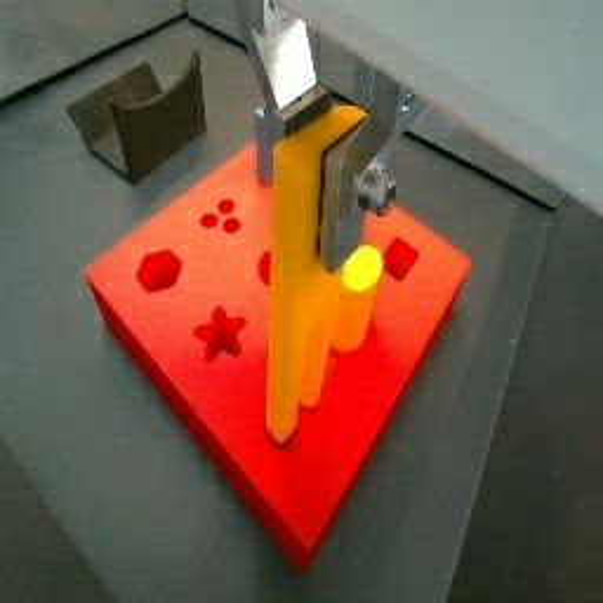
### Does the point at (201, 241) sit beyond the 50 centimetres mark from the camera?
No.

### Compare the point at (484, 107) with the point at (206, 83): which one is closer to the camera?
The point at (484, 107).

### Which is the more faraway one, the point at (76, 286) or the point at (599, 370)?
The point at (76, 286).

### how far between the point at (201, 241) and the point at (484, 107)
26.5 centimetres.

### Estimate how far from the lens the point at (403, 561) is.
24.4 centimetres.

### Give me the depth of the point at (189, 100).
44.3 centimetres.

